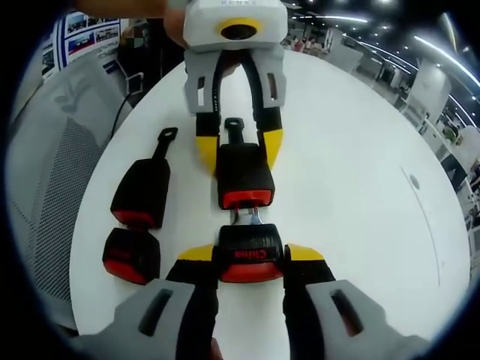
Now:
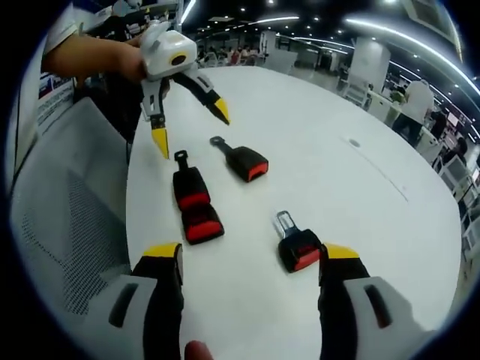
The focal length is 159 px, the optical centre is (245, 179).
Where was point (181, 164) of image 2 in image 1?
[161, 147]
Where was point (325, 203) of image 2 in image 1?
[355, 280]
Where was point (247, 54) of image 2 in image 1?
[310, 46]
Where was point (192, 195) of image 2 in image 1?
[130, 208]
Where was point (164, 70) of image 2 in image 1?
moved
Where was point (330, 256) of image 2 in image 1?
on the gripper
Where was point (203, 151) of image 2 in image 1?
hidden
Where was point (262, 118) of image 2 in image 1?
[308, 108]
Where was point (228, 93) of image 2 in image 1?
hidden
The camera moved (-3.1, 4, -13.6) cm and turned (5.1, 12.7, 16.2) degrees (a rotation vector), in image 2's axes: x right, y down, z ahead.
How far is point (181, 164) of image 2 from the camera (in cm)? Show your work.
In image 1: (161, 147)
Lens distortion: too large to triangulate
Depth by eye: about 29.6 cm
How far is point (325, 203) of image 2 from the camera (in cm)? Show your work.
In image 1: (355, 280)
Lens distortion: too large to triangulate
Depth by eye: about 26.7 cm
